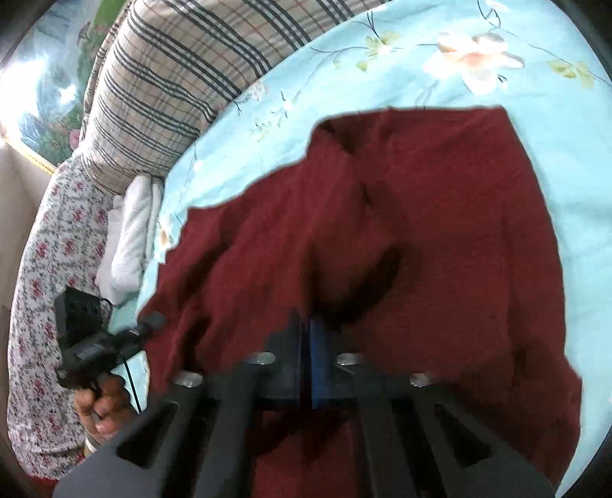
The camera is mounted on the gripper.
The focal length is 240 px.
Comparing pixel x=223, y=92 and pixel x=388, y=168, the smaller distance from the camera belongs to pixel x=388, y=168.
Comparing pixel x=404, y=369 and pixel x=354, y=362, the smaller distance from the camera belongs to pixel x=354, y=362.
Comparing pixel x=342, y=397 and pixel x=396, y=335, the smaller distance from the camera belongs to pixel x=342, y=397.
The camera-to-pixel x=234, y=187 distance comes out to 29.2 centimetres.
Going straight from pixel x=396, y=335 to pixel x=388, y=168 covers 10.6 centimetres.
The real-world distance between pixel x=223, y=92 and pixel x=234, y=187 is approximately 20.8 centimetres.
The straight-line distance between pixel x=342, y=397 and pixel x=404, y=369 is 5.4 centimetres.
